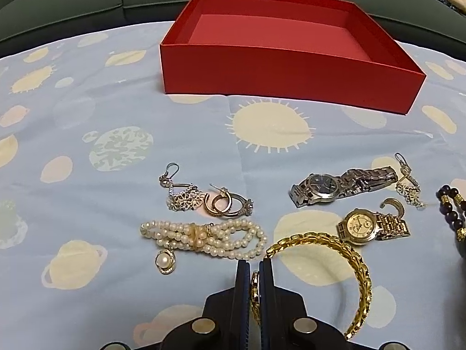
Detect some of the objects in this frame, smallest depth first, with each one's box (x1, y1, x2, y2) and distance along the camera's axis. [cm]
- pearl necklace: [140, 220, 266, 260], 15.5 cm
- gold wristwatch: [337, 198, 410, 246], 16.4 cm
- ring: [211, 192, 253, 218], 17.2 cm
- silver wristwatch: [289, 167, 398, 208], 18.3 cm

